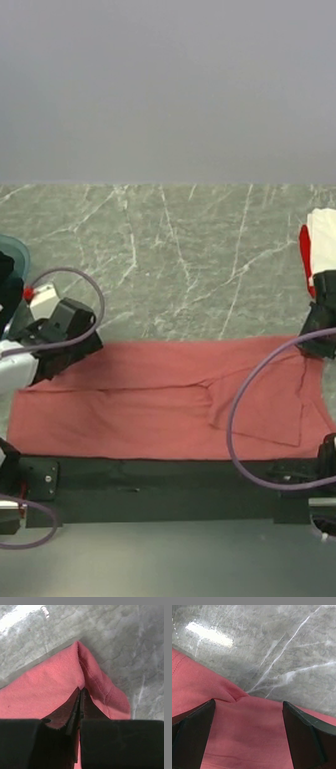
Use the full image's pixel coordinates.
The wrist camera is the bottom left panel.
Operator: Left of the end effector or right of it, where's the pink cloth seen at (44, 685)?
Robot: Left, I think.
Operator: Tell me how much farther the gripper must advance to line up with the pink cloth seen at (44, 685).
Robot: Close to 0.006 m.
